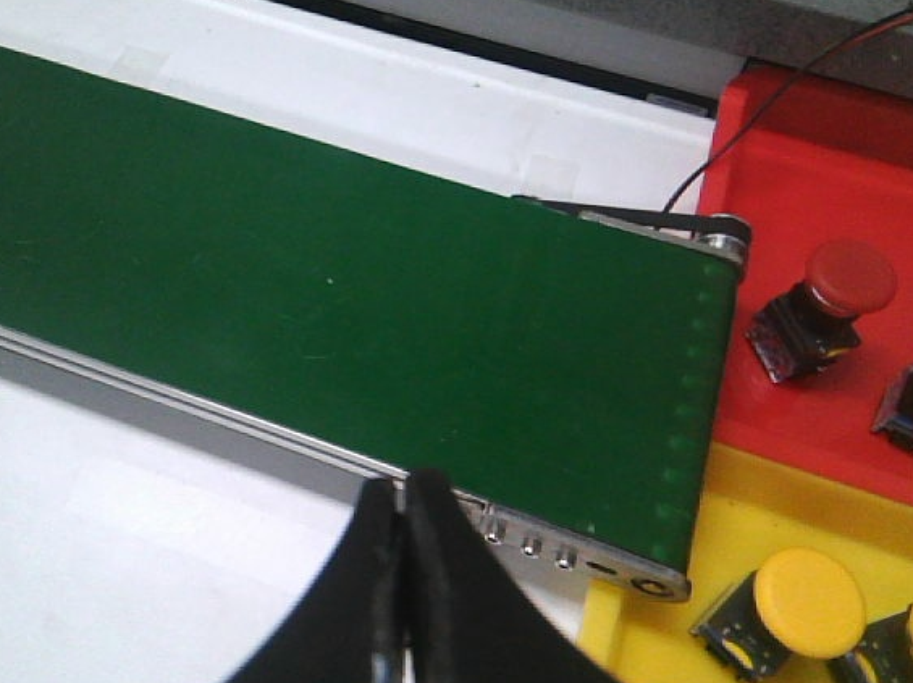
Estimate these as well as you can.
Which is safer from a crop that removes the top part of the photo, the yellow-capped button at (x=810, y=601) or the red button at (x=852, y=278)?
the yellow-capped button

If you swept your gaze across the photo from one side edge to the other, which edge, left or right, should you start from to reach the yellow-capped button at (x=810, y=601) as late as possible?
left

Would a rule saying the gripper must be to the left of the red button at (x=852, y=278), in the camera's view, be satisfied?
yes

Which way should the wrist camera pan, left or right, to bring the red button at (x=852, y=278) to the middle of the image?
right

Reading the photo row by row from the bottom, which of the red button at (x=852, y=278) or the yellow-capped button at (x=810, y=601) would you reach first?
the yellow-capped button

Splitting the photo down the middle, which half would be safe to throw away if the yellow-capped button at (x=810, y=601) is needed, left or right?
left

